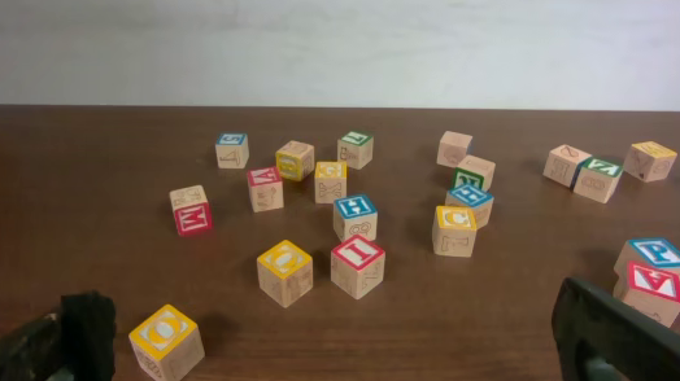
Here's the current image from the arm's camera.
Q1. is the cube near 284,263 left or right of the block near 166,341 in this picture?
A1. Right

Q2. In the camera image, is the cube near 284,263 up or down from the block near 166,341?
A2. Up

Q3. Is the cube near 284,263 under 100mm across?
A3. Yes

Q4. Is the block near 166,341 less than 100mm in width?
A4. Yes

